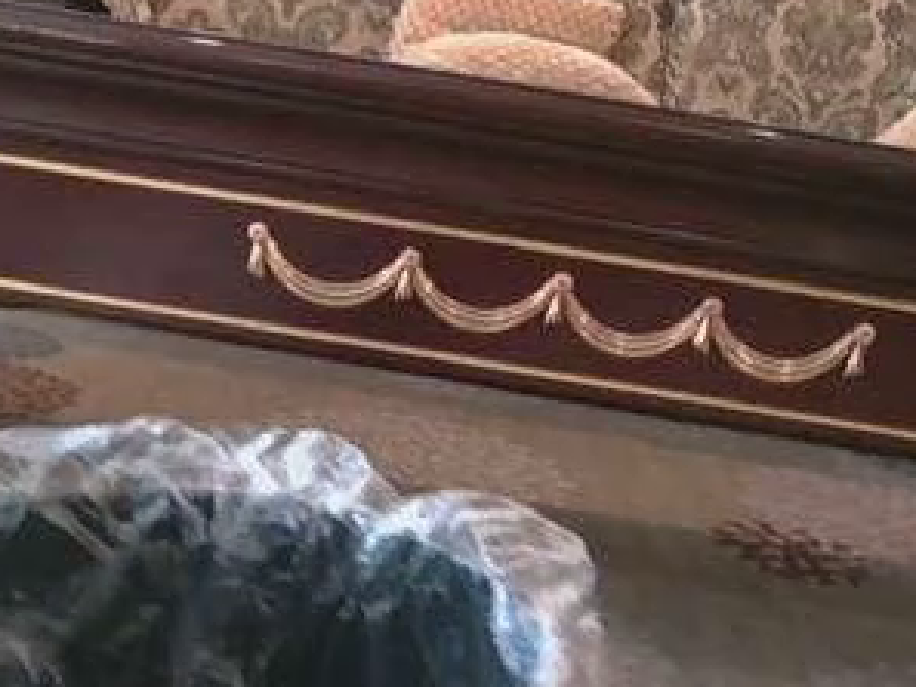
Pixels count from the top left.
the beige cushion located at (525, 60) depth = 2044 mm
